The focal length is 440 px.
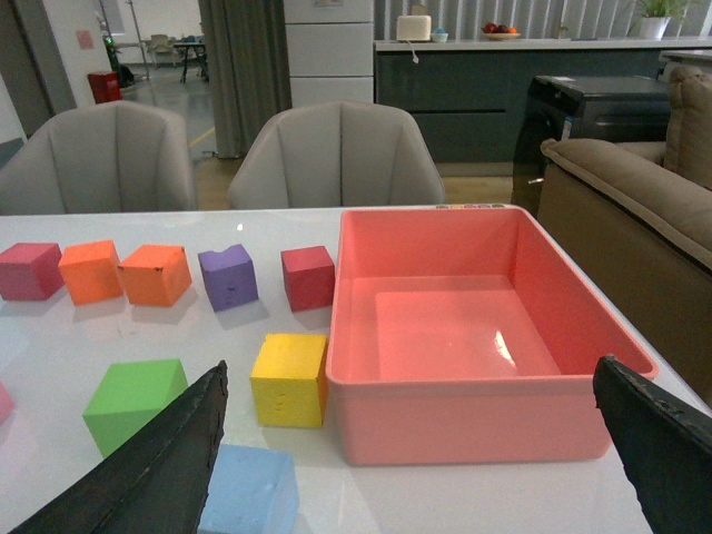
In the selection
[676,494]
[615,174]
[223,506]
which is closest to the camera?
[676,494]

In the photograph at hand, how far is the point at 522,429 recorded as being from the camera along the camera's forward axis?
347 millimetres

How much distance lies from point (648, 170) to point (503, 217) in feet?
2.988

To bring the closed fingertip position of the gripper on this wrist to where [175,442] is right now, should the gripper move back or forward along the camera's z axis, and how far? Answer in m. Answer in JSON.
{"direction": "back", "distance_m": 0.024}

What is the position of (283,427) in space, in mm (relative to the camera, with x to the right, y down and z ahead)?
(-69, 145, 413)

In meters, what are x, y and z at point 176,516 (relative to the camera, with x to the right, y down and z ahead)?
(-0.032, 0.043, 0.078)

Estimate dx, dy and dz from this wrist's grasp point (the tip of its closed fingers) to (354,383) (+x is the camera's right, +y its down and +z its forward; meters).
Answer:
(-0.009, 0.056, 0.214)

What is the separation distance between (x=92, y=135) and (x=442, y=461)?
42.69 inches

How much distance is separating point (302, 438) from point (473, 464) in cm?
15.2

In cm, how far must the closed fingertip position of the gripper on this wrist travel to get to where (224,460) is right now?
25.6

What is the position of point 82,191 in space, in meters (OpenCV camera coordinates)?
(-0.657, -0.193, 1.055)

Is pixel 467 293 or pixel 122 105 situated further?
pixel 122 105

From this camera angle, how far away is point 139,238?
790 millimetres

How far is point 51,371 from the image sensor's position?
0.488 meters

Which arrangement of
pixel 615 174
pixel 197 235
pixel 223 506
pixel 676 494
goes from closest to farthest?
pixel 676 494 → pixel 223 506 → pixel 197 235 → pixel 615 174

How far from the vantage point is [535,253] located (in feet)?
1.780

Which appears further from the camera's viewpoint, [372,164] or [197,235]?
[372,164]

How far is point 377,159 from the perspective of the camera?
3.446 feet

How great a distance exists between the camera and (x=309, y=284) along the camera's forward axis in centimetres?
55.9

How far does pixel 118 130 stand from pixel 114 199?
0.545 feet

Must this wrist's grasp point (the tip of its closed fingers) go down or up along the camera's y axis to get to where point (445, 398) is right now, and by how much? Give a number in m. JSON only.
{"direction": "down", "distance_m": 0.070}

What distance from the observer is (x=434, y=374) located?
47.2cm

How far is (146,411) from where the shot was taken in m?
0.353

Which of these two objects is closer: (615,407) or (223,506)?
(615,407)

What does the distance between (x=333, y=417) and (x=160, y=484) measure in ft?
1.189

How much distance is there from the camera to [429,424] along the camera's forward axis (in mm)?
341

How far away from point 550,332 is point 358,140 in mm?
716
